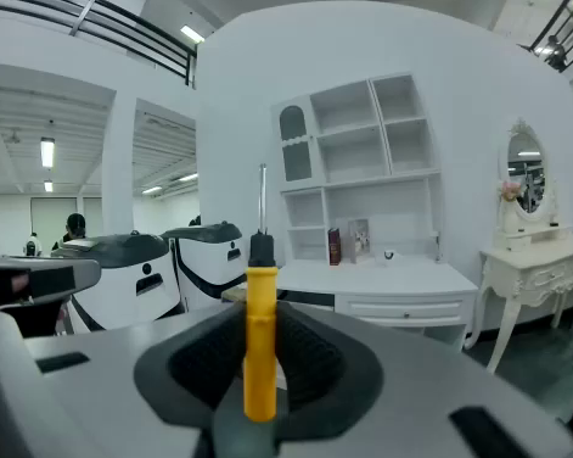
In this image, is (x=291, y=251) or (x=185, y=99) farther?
(x=185, y=99)

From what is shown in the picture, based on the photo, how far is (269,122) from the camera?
146.2 centimetres

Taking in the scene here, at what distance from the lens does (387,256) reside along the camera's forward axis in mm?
993

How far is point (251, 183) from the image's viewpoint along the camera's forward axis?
1627 millimetres

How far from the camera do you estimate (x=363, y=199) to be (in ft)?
4.146

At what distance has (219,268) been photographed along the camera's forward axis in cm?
120.1

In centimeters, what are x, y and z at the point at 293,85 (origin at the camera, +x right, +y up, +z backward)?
(9.5, 121.0, -131.5)

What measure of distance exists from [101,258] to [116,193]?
929 millimetres

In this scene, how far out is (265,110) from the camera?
4.781 ft

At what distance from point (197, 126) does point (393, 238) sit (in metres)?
2.306

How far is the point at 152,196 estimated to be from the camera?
5.266 m

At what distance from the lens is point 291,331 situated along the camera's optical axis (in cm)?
9.4

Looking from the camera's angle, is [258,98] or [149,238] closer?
[149,238]

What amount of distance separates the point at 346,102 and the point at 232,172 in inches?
46.09

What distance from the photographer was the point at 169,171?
3.857 meters

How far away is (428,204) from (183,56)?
3.342 m

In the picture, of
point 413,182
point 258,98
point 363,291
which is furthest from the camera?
point 258,98

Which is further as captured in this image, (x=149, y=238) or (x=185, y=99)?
(x=185, y=99)

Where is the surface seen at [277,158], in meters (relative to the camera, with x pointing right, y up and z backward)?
(-0.051, 0.478, -1.203)

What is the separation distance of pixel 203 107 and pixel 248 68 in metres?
0.718

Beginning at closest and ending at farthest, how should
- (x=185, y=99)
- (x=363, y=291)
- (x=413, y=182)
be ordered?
(x=363, y=291) → (x=413, y=182) → (x=185, y=99)

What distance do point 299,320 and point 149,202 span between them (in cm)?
702.9

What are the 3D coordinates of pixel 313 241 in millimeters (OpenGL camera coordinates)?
(208, -100, -1435)
